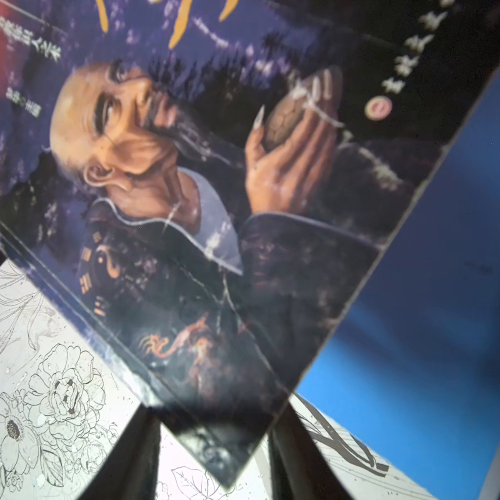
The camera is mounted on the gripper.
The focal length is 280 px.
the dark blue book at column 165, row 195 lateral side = left
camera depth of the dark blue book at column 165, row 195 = 7.6 cm
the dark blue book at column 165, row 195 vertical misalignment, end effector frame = up: 6.4 cm
